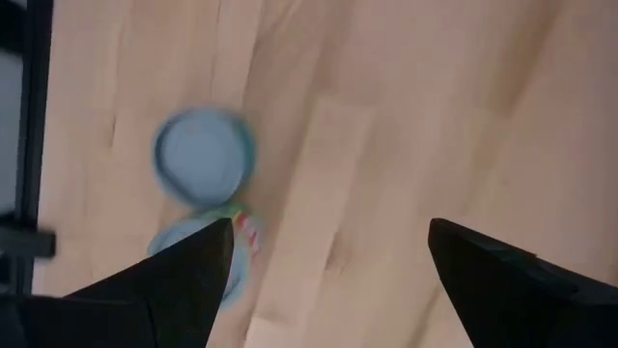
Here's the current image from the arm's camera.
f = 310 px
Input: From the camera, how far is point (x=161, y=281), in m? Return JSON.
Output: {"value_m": 0.063}
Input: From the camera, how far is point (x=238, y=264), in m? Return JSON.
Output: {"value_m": 0.193}
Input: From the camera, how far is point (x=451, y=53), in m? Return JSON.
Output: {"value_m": 0.208}
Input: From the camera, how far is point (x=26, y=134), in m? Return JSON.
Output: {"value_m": 0.243}
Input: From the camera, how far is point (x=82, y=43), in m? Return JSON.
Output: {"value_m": 0.227}
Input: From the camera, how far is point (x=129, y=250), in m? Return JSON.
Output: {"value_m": 0.258}
